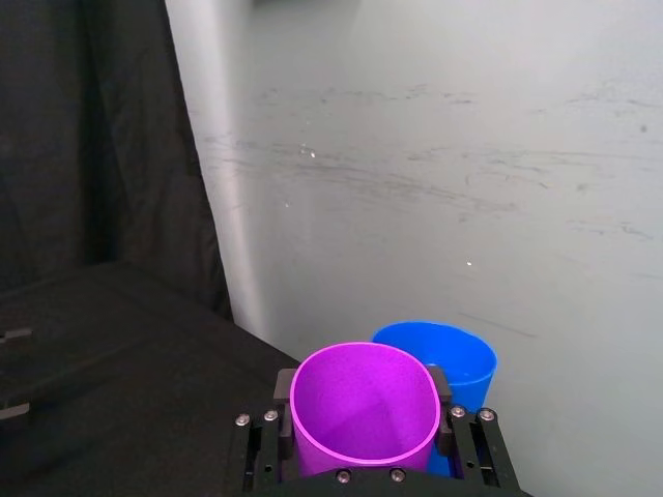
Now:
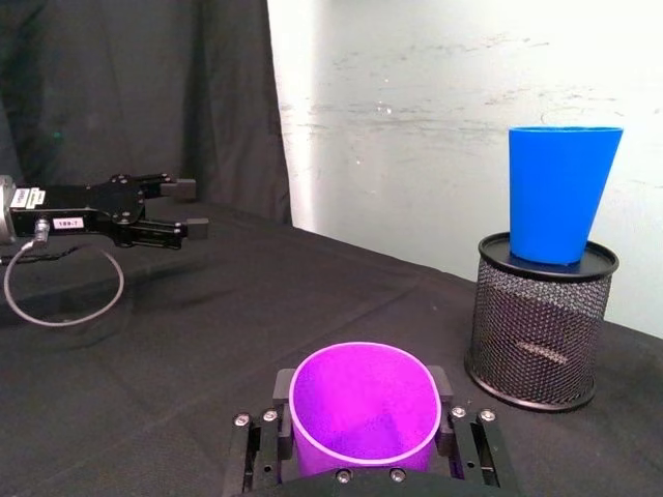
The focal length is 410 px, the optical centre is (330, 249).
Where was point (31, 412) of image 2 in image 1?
out of view
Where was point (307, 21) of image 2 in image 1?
[222, 49]
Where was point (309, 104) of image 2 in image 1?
[232, 138]
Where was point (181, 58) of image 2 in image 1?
[71, 106]
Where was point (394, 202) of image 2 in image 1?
[325, 250]
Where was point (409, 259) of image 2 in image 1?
[345, 309]
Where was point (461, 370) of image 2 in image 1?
out of view
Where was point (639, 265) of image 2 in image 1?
[568, 341]
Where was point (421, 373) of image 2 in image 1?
on the gripper
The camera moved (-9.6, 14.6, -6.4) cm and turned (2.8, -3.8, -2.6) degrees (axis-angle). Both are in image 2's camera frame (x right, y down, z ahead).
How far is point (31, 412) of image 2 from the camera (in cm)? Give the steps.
Same point in image 1: out of view, so can't triangulate
Depth by eye ~ 27.3 cm
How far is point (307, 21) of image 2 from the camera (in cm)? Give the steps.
Same point in image 1: (222, 49)
Lens distortion: small
With the camera's turn undone = (222, 49) rotated by (-2.8, 3.8, 2.6) degrees = (261, 72)
Shift in y = 72 - 21 = 51 px
Pixels from centre = 72 - 249 = -177 px
Depth = (focal length * move down - pixels from centre * move ahead) / shift = (410 * 14.6 - (-177) * (-6.4)) / 51 = (5986 - 1132.8) / 51 = 4853.2 / 51 = 95.2 cm
